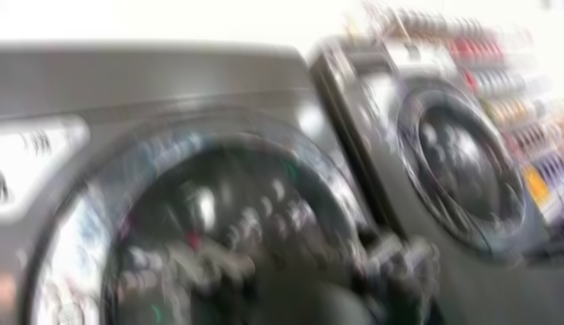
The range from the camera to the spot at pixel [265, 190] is 53.1 cm.
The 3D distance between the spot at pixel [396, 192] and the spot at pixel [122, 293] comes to 61.1 cm.
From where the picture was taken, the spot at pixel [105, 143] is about 43.4 cm away.
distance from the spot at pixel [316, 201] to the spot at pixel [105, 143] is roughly 36.3 cm
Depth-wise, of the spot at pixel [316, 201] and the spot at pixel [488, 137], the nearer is the spot at pixel [316, 201].
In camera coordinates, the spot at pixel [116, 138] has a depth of 44.5 cm.
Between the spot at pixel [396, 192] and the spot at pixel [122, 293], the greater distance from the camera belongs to the spot at pixel [396, 192].
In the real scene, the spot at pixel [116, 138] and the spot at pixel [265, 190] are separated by 25.6 cm, point to point.
